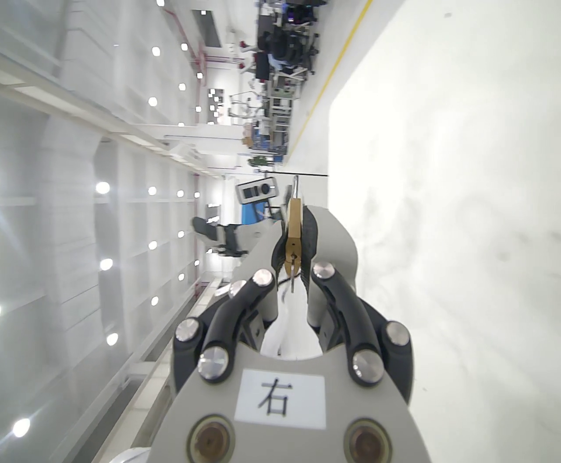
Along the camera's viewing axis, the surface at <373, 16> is 168.3 cm out.
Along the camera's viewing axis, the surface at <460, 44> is 18.1 cm out.
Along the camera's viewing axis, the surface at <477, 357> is 17.5 cm out.
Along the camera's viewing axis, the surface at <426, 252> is 24.2 cm out.
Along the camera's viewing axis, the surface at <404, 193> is 28.0 cm out.
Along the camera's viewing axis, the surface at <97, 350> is 336.3 cm out.
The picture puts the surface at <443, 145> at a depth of 21.3 cm.
